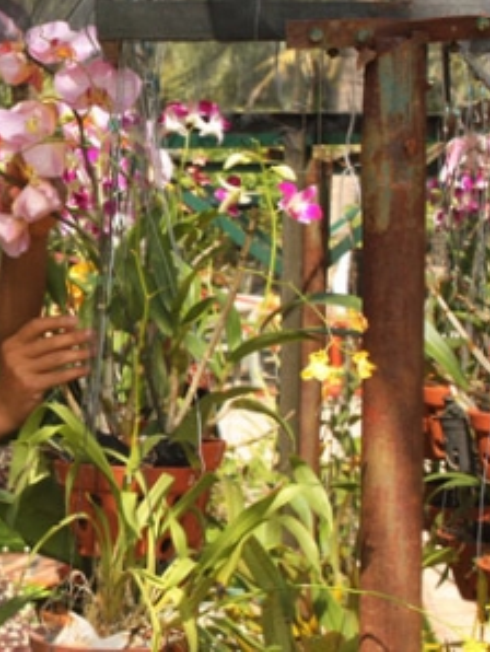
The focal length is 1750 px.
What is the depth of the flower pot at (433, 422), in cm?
395.3
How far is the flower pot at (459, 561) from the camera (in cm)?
386.5
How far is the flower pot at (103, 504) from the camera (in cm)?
253.7
